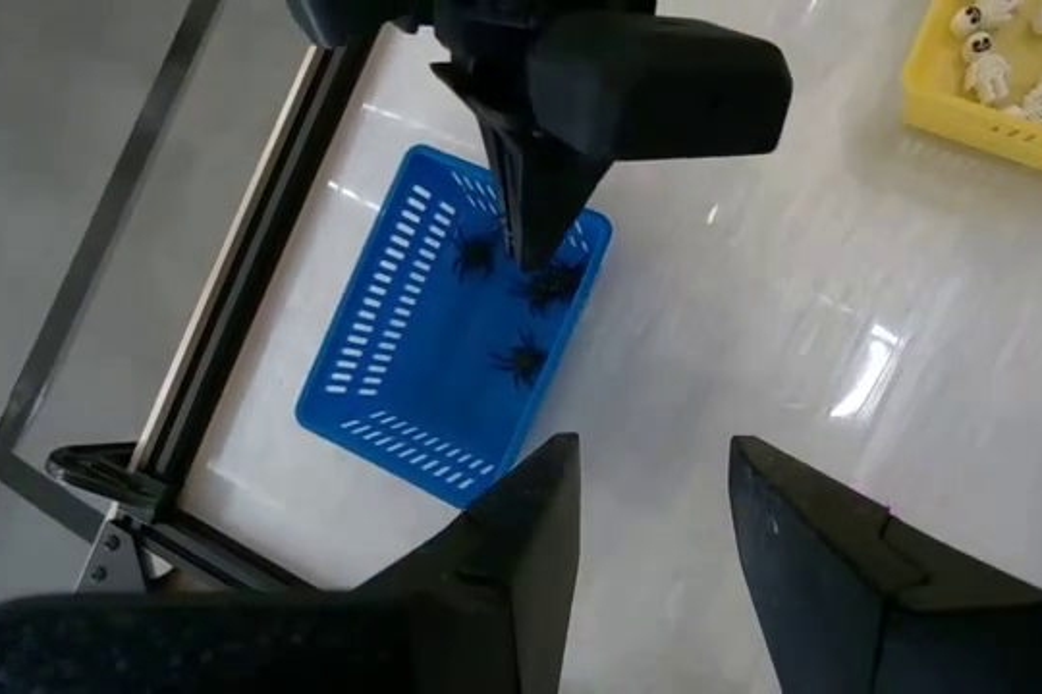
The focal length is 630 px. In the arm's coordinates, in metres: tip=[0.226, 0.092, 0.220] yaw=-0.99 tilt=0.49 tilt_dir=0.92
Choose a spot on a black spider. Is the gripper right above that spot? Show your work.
Black spider: at (523, 359)
Going straight down, the gripper lands at: (698, 437)
Error right in the picture ≈ -0.093 m
Error up in the picture ≈ 0.042 m
Picture right, in the arm's axes = (cos(yaw), sin(yaw)) = (cos(-0.99), sin(-0.99)) = (0.549, -0.836)
Picture up, in the arm's axes = (-sin(yaw), cos(yaw)) = (0.836, 0.549)
Move = error right × picture right + error up × picture up = -0.093 × (0.549, -0.836) + 0.042 × (0.836, 0.549) = (-0.016, 0.101) m
Target = tip + move = (0.226, 0.092) + (-0.016, 0.101) = (0.210, 0.193) m
Length of the move = √((-0.016)² + 0.101²) = 0.102 m
Lined up (within 0.02 m)? 0.102 ≥ 0.02, so no
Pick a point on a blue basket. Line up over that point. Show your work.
Blue basket: at (411, 398)
Going straight down, the gripper lands at: (698, 437)
Error right in the picture ≈ -0.159 m
Error up in the picture ≈ 0.022 m
Picture right, in the arm's axes = (cos(yaw), sin(yaw)) = (cos(-0.99), sin(-0.99)) = (0.549, -0.836)
Picture up, in the arm's axes = (-sin(yaw), cos(yaw)) = (0.836, 0.549)
Move = error right × picture right + error up × picture up = -0.159 × (0.549, -0.836) + 0.022 × (0.836, 0.549) = (-0.069, 0.145) m
Target = tip + move = (0.226, 0.092) + (-0.069, 0.145) = (0.157, 0.237) m
Length of the move = √((-0.069)² + 0.145²) = 0.161 m
Lined up already (within 0.02 m)? 0.161 ≥ 0.02, so no
